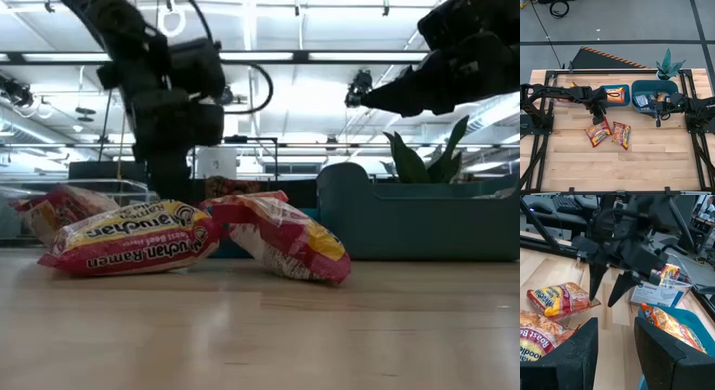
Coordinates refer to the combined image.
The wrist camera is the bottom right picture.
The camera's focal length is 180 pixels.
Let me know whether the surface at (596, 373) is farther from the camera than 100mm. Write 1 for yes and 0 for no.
1
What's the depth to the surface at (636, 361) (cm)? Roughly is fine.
That's 32cm.
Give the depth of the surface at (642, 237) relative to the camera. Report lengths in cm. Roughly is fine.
Estimated at 29cm.
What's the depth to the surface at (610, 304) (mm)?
The camera is 352mm from the surface at (610, 304).
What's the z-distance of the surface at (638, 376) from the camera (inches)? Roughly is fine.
I'd say 12in.
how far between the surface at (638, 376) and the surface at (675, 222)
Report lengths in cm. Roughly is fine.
I'd say 24cm.
